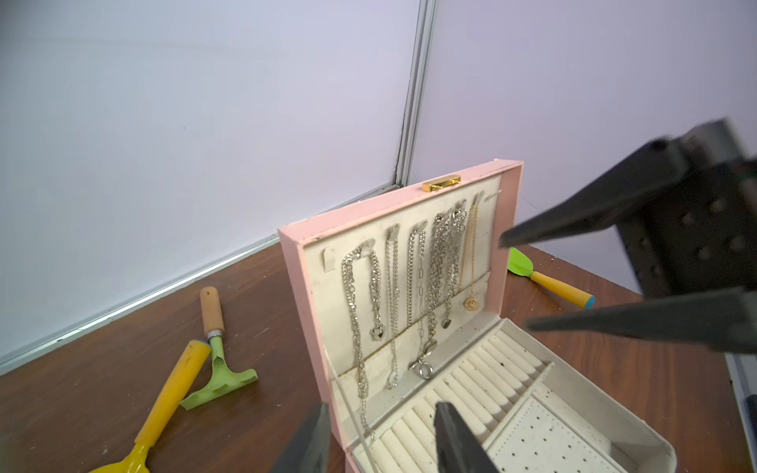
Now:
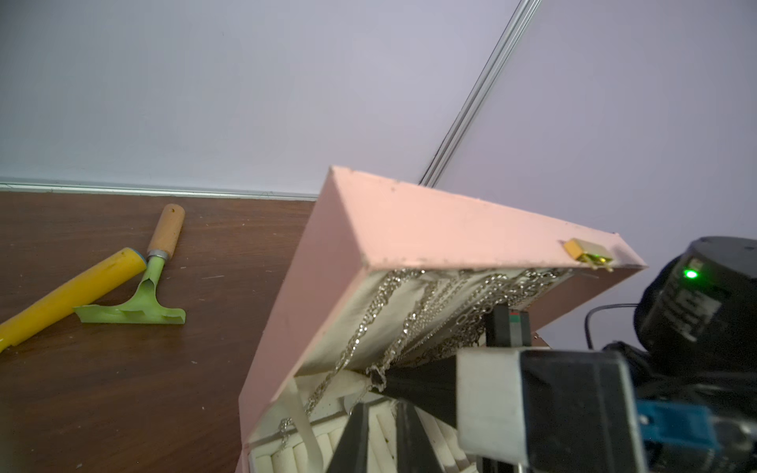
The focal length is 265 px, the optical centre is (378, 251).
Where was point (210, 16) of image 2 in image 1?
[171, 120]
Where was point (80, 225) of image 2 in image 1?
[145, 336]
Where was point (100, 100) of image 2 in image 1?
[115, 230]
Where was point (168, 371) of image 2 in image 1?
[264, 419]
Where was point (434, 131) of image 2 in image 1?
[394, 113]
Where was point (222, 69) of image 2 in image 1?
[197, 157]
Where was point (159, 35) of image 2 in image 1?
[138, 157]
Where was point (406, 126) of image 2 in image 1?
[367, 122]
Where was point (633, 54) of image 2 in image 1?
out of view
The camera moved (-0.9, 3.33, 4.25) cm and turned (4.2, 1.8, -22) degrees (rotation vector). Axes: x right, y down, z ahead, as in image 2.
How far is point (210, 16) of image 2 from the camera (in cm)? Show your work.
Match in image 1: (171, 120)
Lens distortion: small, but non-square pixels can throw off triangulation
Depth by eye ≈ 32.4 cm
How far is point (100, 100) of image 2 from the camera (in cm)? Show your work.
Match in image 1: (115, 230)
Lens distortion: small, but non-square pixels can throw off triangulation
Depth by eye ≈ 32.0 cm
